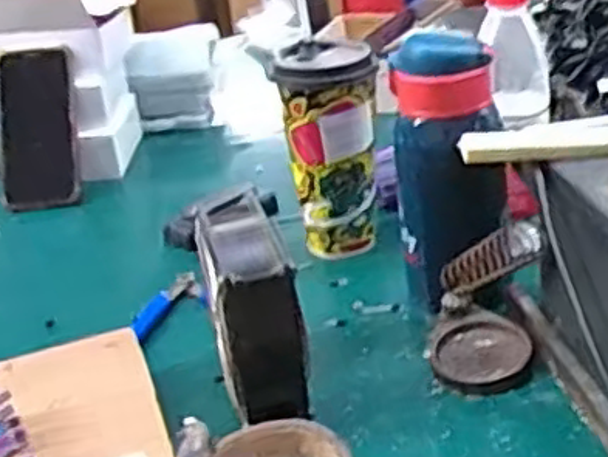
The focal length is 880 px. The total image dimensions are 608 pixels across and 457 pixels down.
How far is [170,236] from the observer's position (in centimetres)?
82.0

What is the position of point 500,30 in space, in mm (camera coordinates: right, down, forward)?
(151, -153, 664)

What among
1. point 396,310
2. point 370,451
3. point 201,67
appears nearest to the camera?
point 370,451

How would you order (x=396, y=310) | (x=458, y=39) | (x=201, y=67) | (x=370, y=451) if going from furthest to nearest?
(x=201, y=67) > (x=396, y=310) > (x=458, y=39) > (x=370, y=451)

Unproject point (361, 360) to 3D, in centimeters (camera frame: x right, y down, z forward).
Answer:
(4.0, 9.2, 61.3)

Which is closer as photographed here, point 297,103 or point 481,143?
point 481,143

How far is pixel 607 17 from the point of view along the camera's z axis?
2.421 feet

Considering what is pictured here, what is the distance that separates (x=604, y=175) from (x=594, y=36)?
0.259m

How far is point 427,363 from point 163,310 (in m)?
0.225

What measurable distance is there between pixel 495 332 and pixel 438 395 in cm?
7.1

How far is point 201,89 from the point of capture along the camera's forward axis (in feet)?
3.523

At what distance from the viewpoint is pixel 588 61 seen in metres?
0.733

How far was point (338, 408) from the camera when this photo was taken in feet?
1.860

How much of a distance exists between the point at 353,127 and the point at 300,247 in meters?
0.130

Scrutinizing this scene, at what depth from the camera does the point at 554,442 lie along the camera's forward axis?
510mm

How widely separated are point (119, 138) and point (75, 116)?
4.9 cm

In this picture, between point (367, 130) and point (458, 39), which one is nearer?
point (458, 39)

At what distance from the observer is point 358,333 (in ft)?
2.109

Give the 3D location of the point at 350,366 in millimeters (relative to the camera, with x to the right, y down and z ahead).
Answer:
(32, 95, 606)

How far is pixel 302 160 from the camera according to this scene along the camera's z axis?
71.2 centimetres

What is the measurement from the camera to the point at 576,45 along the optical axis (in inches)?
29.16

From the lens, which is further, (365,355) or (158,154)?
(158,154)

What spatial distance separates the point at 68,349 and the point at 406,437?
0.757ft
